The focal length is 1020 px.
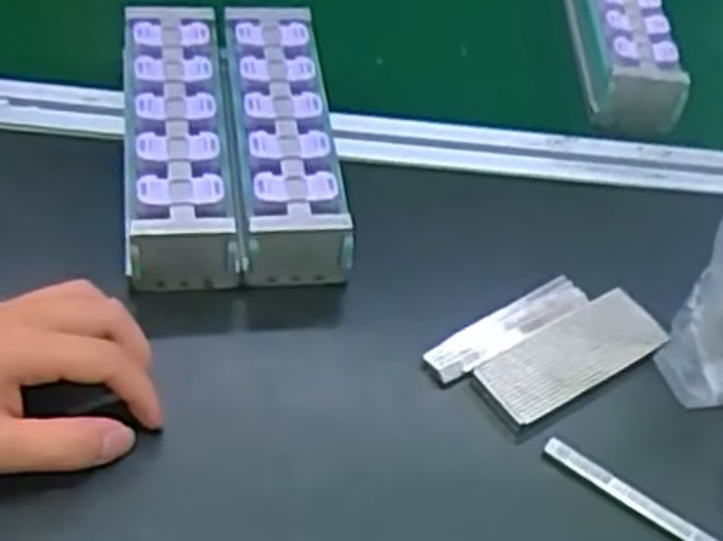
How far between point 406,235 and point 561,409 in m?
0.139

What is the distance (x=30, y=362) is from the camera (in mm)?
436

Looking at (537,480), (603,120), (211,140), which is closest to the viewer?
(537,480)

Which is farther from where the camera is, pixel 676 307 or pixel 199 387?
pixel 676 307

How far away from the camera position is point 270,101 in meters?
0.584

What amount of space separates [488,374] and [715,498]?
0.418ft

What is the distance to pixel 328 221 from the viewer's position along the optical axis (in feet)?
1.739

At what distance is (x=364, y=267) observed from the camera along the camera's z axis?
564mm

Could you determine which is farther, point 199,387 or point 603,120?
point 603,120

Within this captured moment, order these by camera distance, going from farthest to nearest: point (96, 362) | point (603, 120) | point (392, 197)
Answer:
1. point (603, 120)
2. point (392, 197)
3. point (96, 362)

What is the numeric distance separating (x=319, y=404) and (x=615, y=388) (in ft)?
0.507

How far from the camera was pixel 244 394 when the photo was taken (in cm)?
51.3

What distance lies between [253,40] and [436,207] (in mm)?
149

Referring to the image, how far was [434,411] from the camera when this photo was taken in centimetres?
51.6

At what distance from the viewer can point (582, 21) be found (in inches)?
30.26

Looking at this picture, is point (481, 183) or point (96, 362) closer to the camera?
point (96, 362)

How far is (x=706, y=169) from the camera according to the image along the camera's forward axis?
65.9 cm

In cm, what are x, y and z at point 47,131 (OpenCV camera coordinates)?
(-18.6, -8.2, 61.4)

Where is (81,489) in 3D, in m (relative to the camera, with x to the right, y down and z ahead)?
(-0.127, 0.099, 0.459)

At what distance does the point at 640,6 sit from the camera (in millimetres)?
732

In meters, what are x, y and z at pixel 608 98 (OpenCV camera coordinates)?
(0.166, -0.115, 0.687)

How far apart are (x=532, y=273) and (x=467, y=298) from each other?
0.141 ft

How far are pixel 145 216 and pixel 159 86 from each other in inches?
3.95
